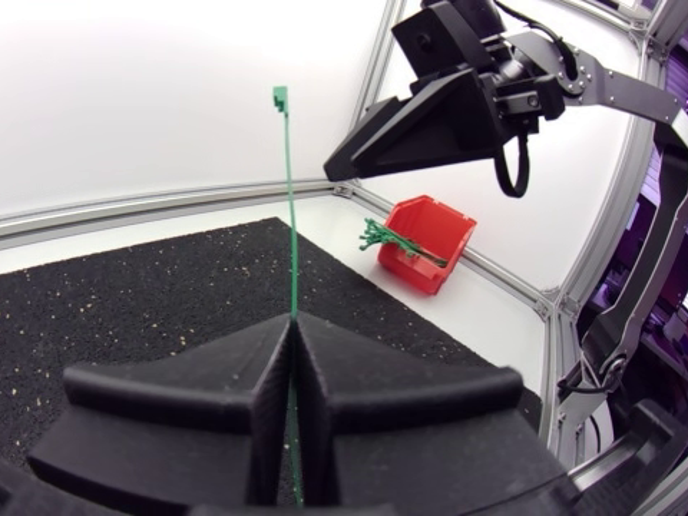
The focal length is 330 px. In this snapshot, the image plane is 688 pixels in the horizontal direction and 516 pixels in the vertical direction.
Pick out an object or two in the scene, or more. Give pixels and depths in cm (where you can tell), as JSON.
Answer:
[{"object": "red box", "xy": [427, 232], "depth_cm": 75.0}, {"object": "strap", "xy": [294, 273]}]

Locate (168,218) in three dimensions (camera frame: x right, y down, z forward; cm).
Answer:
(-31.1, -6.8, 51.5)

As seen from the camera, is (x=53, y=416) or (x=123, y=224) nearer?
(x=53, y=416)

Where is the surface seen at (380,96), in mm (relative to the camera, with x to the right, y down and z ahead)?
(117, -453, 843)

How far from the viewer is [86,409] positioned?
0.033m

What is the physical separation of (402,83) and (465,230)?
0.439 meters

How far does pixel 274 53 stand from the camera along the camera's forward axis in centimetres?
55.4

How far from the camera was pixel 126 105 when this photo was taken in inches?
14.96

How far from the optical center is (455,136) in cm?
16.4

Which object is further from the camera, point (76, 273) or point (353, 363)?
point (76, 273)

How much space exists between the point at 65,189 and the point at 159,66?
25.3 centimetres

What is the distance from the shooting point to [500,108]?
0.147 metres

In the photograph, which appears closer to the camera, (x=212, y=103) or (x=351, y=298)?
(x=351, y=298)

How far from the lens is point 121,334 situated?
0.881ft

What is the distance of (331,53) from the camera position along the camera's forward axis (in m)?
0.682

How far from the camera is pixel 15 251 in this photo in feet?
0.919

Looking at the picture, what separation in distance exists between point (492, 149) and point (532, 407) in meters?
0.421

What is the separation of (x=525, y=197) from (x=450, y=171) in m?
0.209
